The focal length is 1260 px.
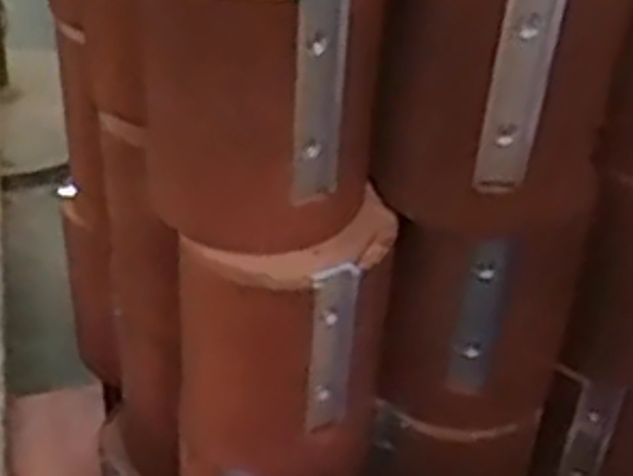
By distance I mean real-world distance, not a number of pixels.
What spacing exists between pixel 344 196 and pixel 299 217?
17mm

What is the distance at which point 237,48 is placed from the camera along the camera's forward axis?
15.19 inches

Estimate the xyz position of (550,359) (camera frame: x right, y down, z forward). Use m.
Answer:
(0.095, 0.050, 0.517)

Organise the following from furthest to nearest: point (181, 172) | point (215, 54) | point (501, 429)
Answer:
point (501, 429) > point (181, 172) > point (215, 54)

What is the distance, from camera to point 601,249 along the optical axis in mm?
505

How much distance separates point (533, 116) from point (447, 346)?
0.104 meters

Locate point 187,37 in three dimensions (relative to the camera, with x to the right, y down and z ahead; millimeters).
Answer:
(-40, -61, 391)

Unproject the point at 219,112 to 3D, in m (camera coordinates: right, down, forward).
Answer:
(-0.031, -0.040, 0.405)

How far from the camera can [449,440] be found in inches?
20.17

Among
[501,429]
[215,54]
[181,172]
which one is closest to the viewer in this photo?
[215,54]

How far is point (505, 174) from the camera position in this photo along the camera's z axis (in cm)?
43.7

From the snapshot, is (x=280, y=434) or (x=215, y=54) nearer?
(x=215, y=54)

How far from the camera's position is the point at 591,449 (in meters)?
0.573

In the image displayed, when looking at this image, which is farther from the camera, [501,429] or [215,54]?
[501,429]

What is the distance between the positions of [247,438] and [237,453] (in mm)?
13

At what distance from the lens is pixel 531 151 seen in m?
0.435

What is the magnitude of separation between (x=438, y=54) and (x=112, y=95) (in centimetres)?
14.1

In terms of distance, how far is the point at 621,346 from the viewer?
53.3 centimetres

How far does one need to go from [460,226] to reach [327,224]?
0.050 metres

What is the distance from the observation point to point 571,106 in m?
0.441

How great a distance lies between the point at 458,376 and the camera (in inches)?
19.51

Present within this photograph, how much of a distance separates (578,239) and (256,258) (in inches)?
5.26
